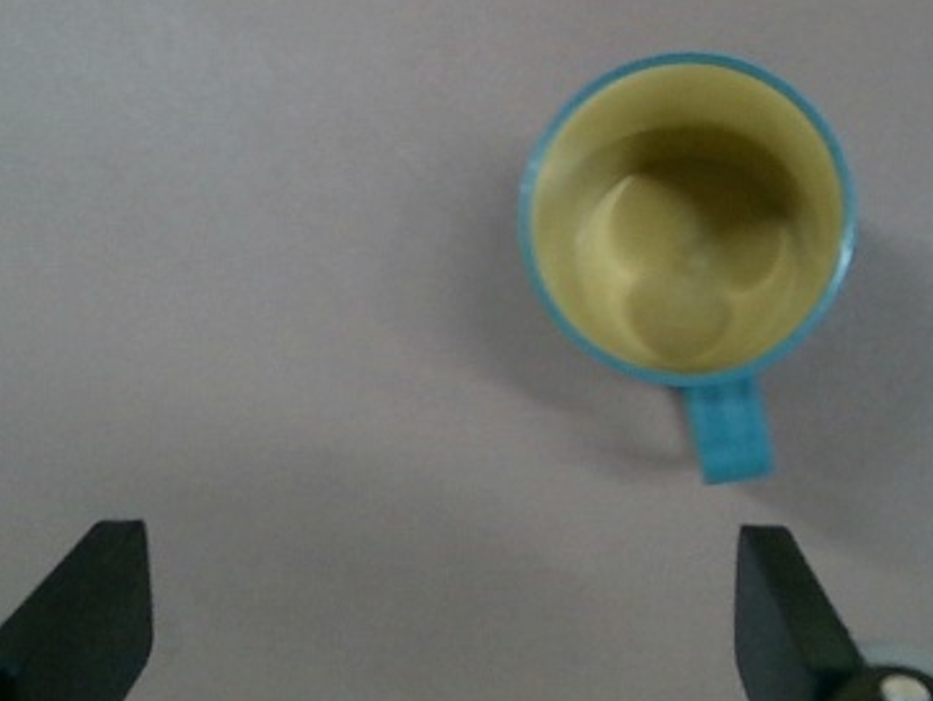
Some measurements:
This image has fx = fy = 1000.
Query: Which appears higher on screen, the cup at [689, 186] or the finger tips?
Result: The cup at [689, 186] is higher in the photo.
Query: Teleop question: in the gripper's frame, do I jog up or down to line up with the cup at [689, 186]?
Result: Move the gripper up.
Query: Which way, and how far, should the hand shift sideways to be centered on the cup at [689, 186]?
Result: 7.2 centimetres to the right, more or less.
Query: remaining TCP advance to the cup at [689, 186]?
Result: Around 18.0 centimetres to go.
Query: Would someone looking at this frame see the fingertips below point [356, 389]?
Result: Yes.
